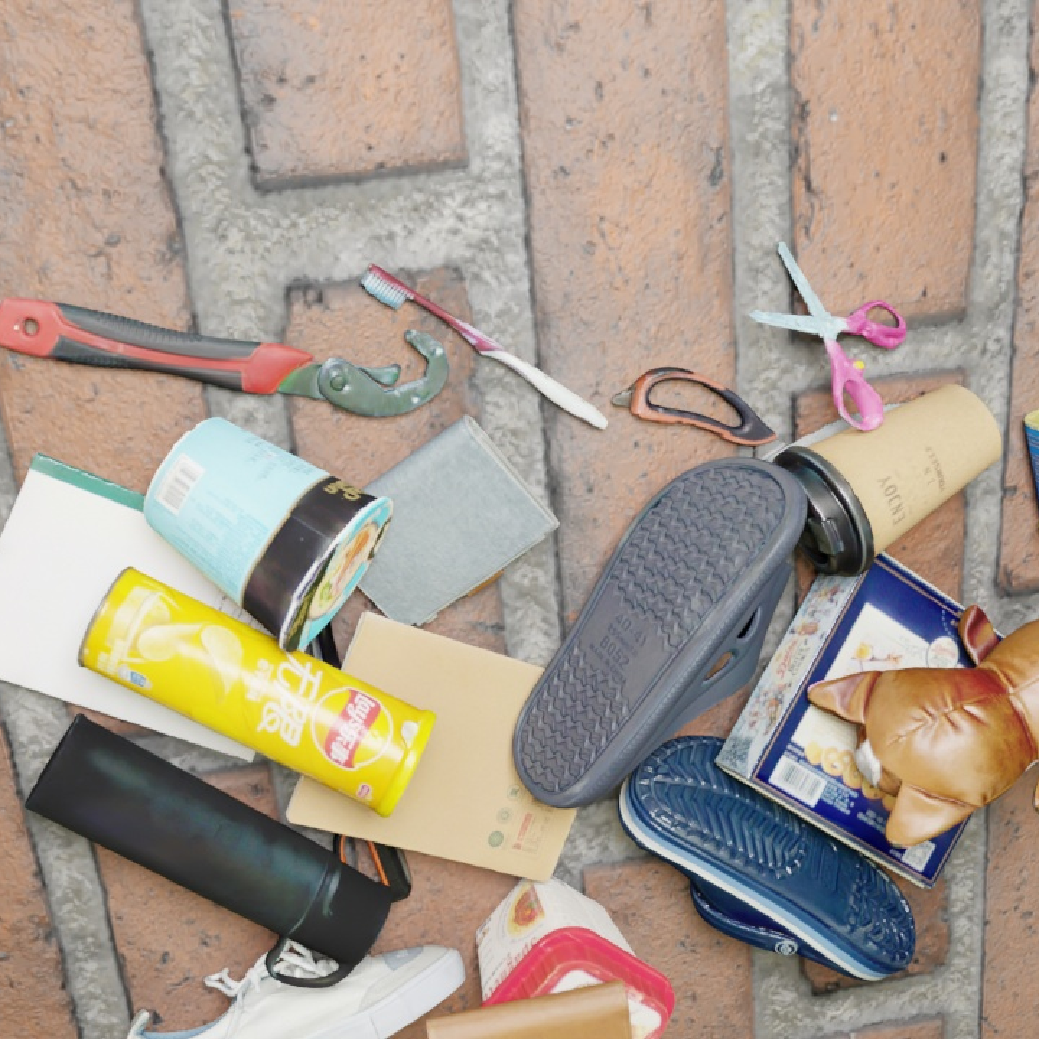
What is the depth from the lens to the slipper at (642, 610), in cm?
86.4
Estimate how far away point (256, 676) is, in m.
0.777
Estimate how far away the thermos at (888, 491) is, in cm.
85.1
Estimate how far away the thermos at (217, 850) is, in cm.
87.0
